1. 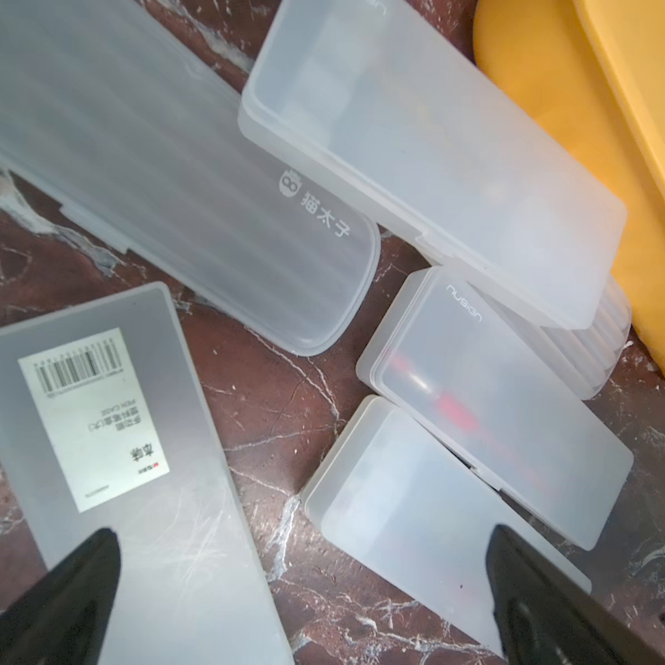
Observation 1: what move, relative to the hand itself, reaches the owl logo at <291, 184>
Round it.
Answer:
Left by 0 centimetres / up by 7 centimetres / forward by 11 centimetres.
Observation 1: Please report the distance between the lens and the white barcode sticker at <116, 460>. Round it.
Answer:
14 centimetres.
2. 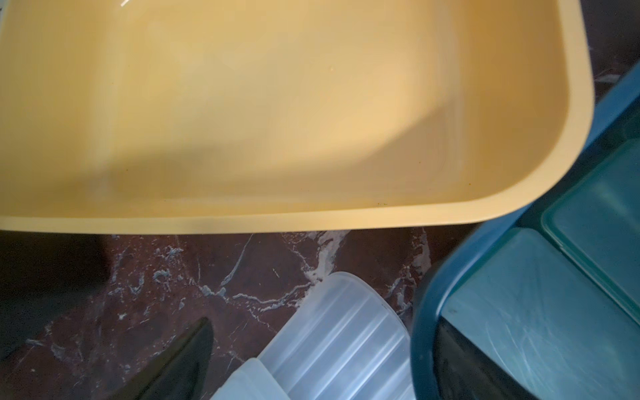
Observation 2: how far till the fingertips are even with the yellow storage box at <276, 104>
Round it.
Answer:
14 centimetres.
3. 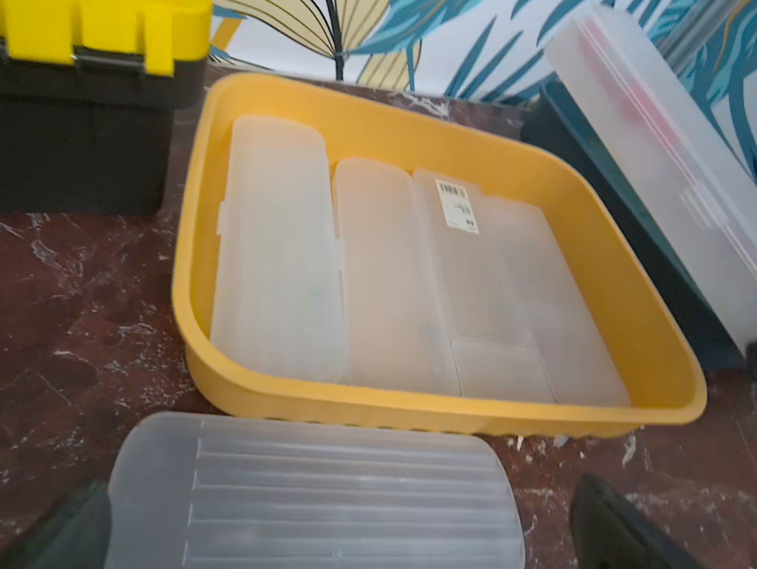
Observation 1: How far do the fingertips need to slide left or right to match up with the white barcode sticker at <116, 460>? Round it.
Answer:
Left by 7 centimetres.
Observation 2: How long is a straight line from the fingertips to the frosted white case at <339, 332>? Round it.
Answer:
6 centimetres.
